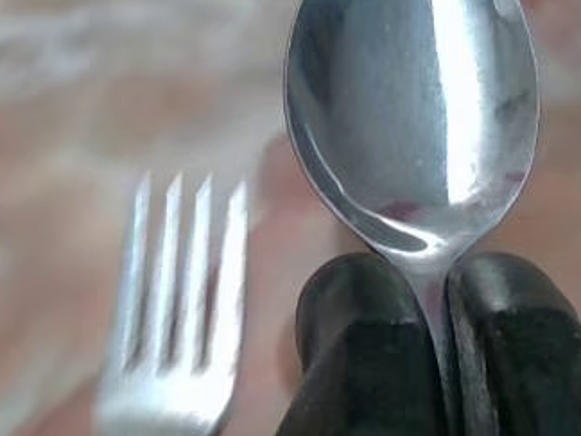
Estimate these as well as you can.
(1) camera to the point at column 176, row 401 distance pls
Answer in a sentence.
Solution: The depth at the point at column 176, row 401 is 12.1 cm.
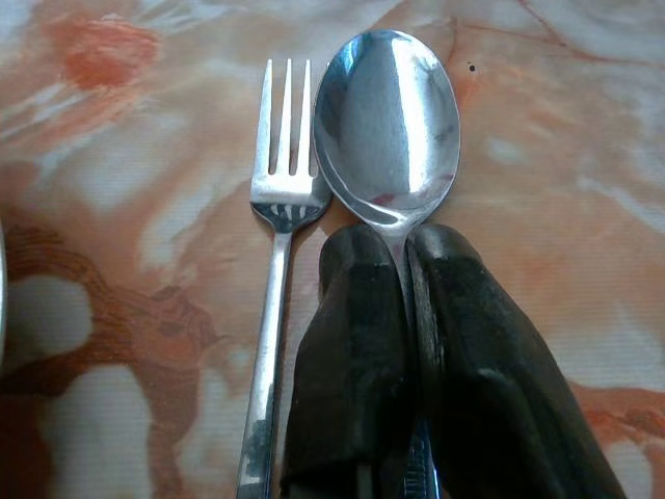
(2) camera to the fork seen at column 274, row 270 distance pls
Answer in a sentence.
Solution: The depth at the fork seen at column 274, row 270 is 10.2 cm.
